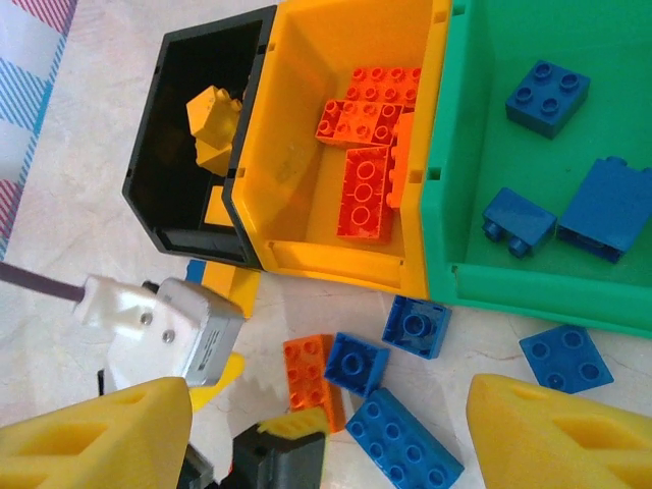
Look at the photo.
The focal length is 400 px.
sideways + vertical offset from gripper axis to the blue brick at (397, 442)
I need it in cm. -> 4.2 to the right and 13.2 down
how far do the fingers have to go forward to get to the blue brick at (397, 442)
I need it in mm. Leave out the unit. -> 89
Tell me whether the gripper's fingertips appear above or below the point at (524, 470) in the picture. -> above
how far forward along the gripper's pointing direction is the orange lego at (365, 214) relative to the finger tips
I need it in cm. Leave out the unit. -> 18.7
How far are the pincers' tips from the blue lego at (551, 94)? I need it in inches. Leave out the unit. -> 8.8
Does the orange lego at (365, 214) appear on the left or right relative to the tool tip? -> right
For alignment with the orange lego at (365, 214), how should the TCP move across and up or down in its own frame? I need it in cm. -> 2.7 to the right and 2.9 down
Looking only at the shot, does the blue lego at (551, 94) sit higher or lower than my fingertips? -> higher
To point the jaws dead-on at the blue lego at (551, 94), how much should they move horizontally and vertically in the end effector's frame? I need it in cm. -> 12.9 to the right and 5.0 up
